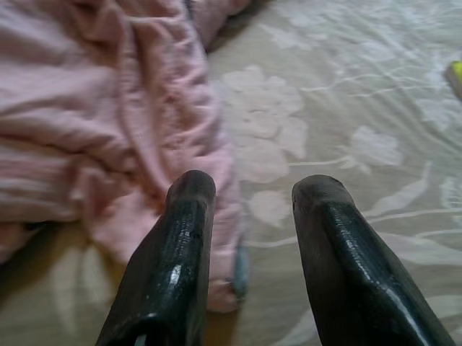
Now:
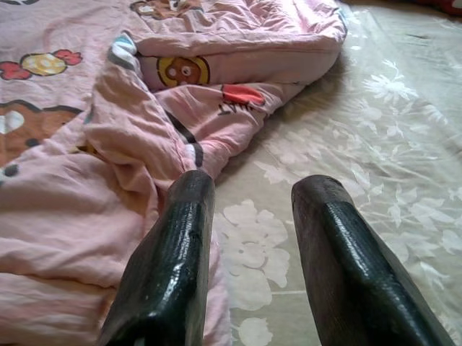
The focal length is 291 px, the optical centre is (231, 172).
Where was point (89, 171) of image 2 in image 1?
[31, 4]
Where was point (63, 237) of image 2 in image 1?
[1, 84]
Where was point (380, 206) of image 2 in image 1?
[415, 71]
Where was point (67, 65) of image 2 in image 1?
out of view
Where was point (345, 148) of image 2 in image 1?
[370, 9]
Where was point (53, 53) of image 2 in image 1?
out of view
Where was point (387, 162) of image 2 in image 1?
[422, 24]
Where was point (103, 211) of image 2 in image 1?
[59, 58]
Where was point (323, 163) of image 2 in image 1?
[343, 26]
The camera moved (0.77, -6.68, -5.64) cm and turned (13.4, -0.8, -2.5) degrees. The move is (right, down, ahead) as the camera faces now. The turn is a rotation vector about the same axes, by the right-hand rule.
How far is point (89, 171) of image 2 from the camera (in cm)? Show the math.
In image 1: (31, 4)
Lens distortion: small
Corrected for the turn = (31, 4) rotated by (-13.4, 0.8, 2.5) degrees = (62, 79)
Parallax in y = 79 − 171 = -92 px
Pixels from centre = 79 − 172 = -93 px
Depth = (focal length × move down − pixels from centre × move ahead) ÷ parallax = (291 × (-6.68) − (-93) × (-5.64)) ÷ (-92) = (-1943.88 − 524.52) ÷ (-92) = -2468.4 ÷ (-92) = 26.8 cm
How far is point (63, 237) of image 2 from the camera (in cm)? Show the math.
In image 1: (1, 84)
Lens distortion: small
Corrected for the turn = (1, 84) rotated by (-13.4, 0.8, 2.5) degrees = (20, 146)
Parallax in y = 146 − 237 = -91 px
Pixels from centre = 146 − 172 = -26 px
Depth = (focal length × move down − pixels from centre × move ahead) ÷ parallax = (291 × (-6.68) − (-26) × (-5.64)) ÷ (-91) = (-1943.88 − 146.64) ÷ (-91) = -2090.52 ÷ (-91) = 23.0 cm
